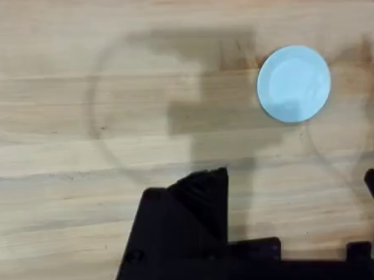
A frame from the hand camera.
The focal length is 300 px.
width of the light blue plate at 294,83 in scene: 11.6 cm.
